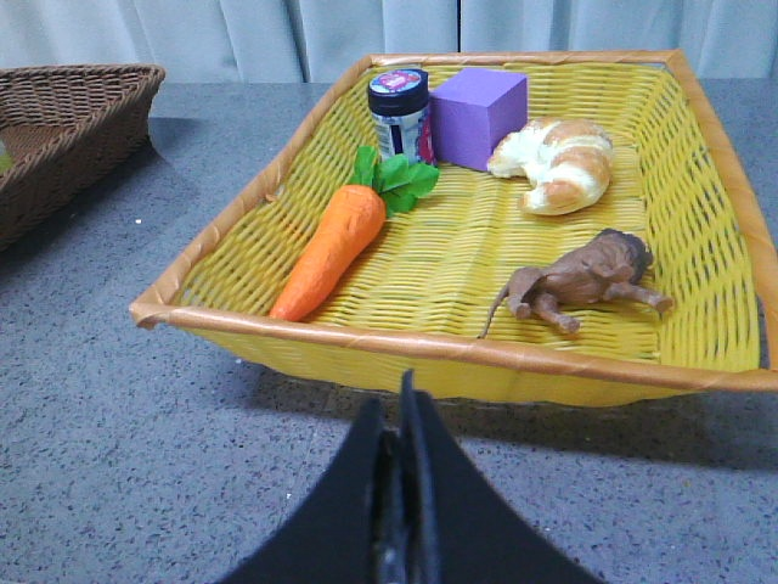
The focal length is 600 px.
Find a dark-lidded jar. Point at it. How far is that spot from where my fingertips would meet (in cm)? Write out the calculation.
Where the fingertips would meet: pixel (400, 442), depth ≈ 11.7 cm
Dark-lidded jar: pixel (398, 94), depth ≈ 44.7 cm
Forward = object depth − fingertip depth = 44.7 − 11.7 = 33.0 cm
Right of the fingertips ≈ 0.7 cm
Down from the fingertips ≈ -16.9 cm
Straight-line distance = √(forward² + right² + down²) = √(33.0² + 0.7² + (-16.9)²) = 37.1 cm
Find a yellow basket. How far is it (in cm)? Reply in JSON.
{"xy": [409, 307], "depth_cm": 36.6}
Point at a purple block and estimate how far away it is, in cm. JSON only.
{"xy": [479, 106], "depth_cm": 46.0}
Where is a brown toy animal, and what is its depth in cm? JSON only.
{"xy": [603, 270], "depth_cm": 33.1}
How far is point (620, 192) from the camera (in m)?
0.453
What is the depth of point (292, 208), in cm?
41.9
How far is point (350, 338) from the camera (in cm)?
25.7
